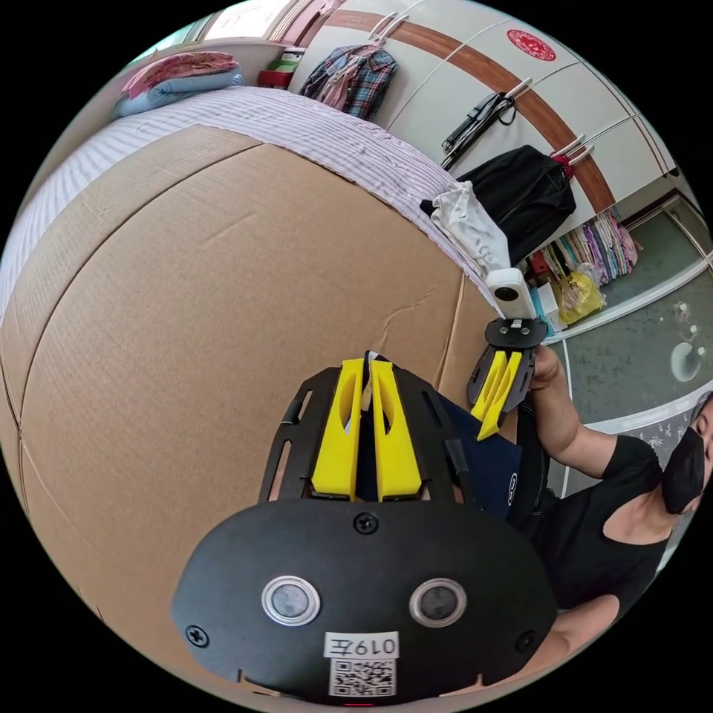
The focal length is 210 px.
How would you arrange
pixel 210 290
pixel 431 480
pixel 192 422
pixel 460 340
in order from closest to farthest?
1. pixel 431 480
2. pixel 192 422
3. pixel 210 290
4. pixel 460 340

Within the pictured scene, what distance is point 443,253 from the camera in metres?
0.398

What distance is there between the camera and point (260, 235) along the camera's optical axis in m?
0.228

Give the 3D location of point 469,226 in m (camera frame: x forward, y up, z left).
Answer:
(0.485, 0.395, -0.319)

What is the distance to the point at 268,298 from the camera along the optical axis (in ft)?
0.704

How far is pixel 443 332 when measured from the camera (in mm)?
331

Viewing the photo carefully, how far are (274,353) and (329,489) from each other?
17.0 centimetres

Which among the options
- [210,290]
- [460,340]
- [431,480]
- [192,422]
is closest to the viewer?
[431,480]

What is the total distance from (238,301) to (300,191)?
0.240 metres

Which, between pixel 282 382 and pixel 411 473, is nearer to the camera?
pixel 411 473

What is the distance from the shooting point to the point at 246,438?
0.563 feet

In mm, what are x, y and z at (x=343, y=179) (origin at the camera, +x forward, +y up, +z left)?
(331, 374, 35)

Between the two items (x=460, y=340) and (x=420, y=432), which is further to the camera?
(x=460, y=340)

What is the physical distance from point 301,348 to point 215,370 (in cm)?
9.1

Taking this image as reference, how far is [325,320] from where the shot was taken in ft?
0.781

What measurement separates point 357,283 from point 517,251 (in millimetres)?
1772

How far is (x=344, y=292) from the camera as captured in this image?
260 millimetres

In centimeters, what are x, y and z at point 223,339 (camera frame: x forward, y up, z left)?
(18.3, 2.3, 13.8)

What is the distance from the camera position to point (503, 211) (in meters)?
1.081

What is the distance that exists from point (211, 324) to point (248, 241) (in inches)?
4.77

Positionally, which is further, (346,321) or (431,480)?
(346,321)

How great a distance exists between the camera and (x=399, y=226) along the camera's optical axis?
354 millimetres

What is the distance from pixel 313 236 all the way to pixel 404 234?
18.9 centimetres
